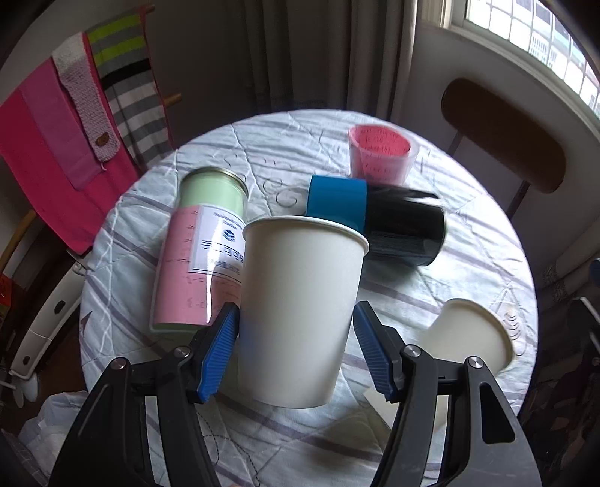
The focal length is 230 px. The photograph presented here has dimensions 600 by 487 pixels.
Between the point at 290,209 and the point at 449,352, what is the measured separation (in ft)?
0.60

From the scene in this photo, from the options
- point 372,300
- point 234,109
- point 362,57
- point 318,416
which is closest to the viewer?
point 318,416

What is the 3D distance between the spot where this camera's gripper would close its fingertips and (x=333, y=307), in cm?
3.7

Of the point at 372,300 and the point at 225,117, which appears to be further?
the point at 225,117

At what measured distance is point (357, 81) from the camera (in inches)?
23.57

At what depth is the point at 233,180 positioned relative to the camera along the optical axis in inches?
7.14

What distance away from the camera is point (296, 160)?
265 millimetres

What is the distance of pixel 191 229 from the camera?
0.14 metres

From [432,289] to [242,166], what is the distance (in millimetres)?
245

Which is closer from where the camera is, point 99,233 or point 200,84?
point 99,233

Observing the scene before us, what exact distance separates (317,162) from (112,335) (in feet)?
0.96

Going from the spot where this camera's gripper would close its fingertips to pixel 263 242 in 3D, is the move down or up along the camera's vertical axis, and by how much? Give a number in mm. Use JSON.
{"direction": "up", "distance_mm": 37}

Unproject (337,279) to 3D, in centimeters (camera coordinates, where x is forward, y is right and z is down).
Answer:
(10.1, 1.9, 1.4)

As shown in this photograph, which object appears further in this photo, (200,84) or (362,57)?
(200,84)

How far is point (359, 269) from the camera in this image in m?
0.11

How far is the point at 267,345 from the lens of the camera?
3.71 inches

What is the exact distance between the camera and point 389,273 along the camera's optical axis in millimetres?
183

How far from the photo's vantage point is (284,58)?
732 millimetres

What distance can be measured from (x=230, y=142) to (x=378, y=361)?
1.053ft

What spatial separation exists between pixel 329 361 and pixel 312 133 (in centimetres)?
29.1

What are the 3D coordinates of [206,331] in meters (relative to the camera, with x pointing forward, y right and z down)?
(0.088, -0.037, 0.036)

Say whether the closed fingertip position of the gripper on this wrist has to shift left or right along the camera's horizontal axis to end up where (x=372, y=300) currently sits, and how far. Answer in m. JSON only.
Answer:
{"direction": "right", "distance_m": 0.061}

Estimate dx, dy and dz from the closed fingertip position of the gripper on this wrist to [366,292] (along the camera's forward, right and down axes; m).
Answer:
(0.046, 0.057, 0.001)

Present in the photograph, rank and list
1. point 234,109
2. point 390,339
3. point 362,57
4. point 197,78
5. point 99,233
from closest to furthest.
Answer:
point 390,339 < point 99,233 < point 362,57 < point 197,78 < point 234,109

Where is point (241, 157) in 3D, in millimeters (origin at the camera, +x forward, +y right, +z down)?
(277, -68, -115)

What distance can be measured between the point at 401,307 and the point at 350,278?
9.0 cm

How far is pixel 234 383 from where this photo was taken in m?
0.14
